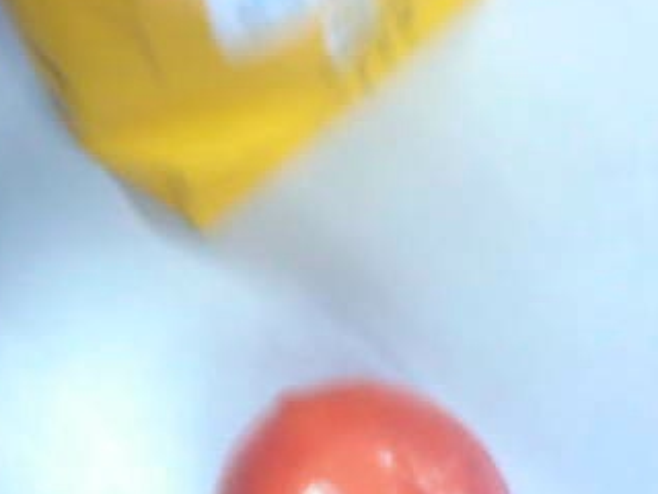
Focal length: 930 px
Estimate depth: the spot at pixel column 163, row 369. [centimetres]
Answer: 30.1
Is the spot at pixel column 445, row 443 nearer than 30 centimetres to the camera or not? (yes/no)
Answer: Yes
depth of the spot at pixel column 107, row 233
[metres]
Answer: 0.319
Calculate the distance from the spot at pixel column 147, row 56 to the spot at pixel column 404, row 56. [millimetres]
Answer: 136
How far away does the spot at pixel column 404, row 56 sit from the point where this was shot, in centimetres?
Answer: 34.0
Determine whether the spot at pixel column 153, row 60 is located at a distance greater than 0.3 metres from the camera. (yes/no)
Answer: No
